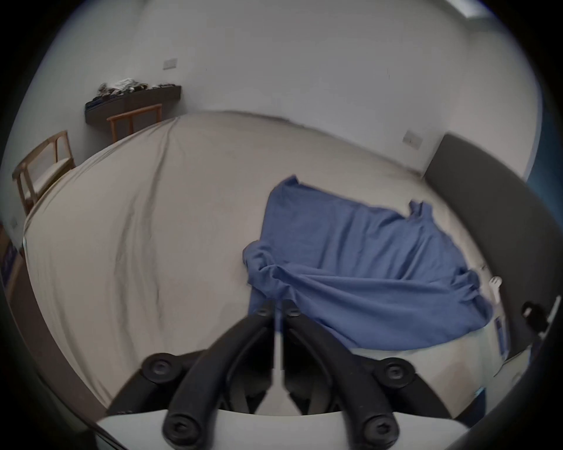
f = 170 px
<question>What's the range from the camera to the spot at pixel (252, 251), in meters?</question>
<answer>Estimated at 0.23 meters.</answer>
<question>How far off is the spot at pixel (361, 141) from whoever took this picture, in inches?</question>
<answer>Roughly 43 inches from the viewpoint.</answer>
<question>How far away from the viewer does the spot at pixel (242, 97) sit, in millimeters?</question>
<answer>1024 millimeters.</answer>
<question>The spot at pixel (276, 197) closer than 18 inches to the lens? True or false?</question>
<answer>true</answer>
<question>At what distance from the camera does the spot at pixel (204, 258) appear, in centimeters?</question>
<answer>Depth: 22 centimeters.</answer>
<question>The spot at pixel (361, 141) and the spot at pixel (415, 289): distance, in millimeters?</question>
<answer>Around 1223 millimeters.</answer>
